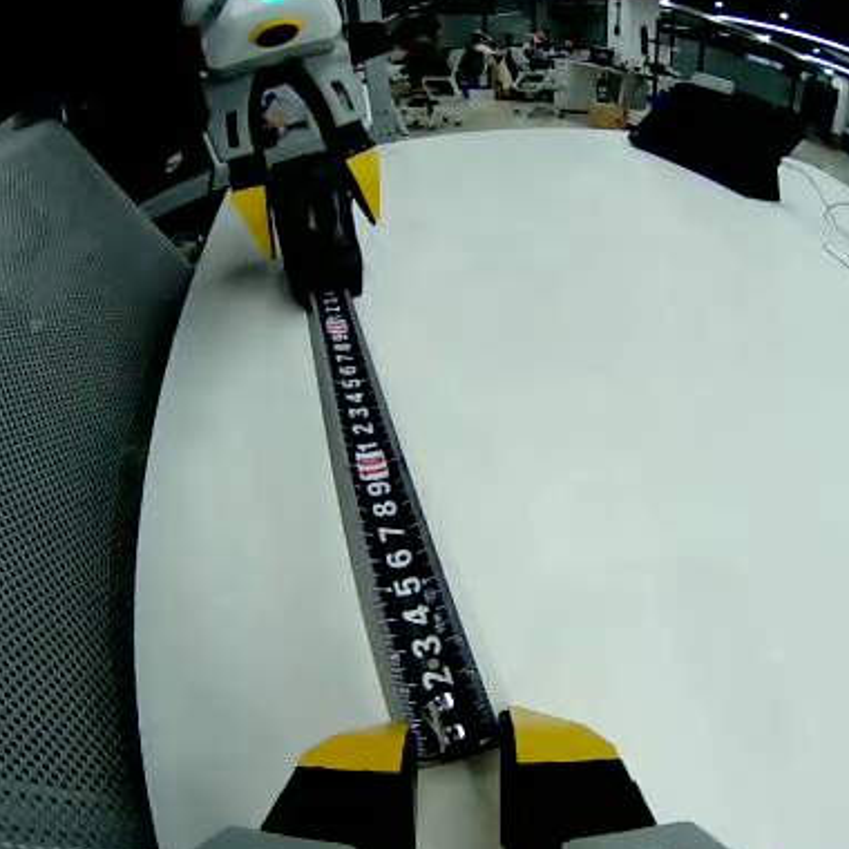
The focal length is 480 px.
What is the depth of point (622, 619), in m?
0.144
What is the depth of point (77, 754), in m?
0.112
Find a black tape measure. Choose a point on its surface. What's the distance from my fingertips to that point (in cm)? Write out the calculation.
Where the fingertips would meet: at (458, 714), depth ≈ 12.5 cm
Black tape measure: at (414, 624), depth ≈ 13.8 cm
Forward = object depth - fingertip depth = 13.8 - 12.5 = 1.3 cm
Right of the fingertips ≈ -1.3 cm
Down from the fingertips ≈ -2.4 cm
Straight-line distance = sqrt(forward^2 + right^2 + down^2) = sqrt(1.3^2 + (-1.3)^2 + (-2.4)^2) = 3.0 cm
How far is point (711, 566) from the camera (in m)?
0.151
